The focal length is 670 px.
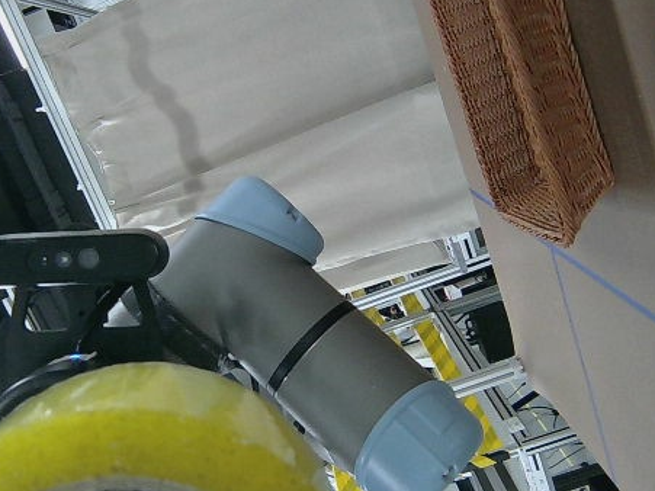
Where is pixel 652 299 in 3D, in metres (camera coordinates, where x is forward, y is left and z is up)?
(0.670, -0.313, -0.053)

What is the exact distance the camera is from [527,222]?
2.475 ft

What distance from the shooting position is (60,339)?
0.310 meters

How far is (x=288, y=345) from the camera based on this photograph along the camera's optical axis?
15.57 inches

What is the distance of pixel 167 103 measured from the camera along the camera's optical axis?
178.2cm

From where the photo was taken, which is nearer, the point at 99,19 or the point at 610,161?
the point at 610,161

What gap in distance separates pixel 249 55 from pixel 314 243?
142.8cm

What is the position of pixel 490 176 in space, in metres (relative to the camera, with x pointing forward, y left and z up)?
(0.848, -0.201, 0.086)

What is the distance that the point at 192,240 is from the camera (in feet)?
1.336

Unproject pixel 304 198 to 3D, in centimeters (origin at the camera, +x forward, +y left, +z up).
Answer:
(185.7, 6.5, 13.1)

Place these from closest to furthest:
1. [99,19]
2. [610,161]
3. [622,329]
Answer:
[610,161] < [622,329] < [99,19]

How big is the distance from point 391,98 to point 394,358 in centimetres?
145.5

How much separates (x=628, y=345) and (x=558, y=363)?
1.114 ft

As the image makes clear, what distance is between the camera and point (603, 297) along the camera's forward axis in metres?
0.800

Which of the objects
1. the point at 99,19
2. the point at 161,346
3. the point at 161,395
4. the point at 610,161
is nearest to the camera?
the point at 161,395

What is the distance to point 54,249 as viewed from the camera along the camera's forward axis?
288 mm

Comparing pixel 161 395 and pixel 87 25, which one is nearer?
pixel 161 395

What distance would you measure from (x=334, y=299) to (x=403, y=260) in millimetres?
1615

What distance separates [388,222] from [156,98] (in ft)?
2.366

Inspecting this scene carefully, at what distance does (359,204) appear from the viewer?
6.117ft

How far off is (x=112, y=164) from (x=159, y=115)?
19.3 centimetres

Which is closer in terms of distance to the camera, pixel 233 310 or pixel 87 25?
pixel 233 310

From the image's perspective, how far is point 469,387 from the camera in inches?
54.72
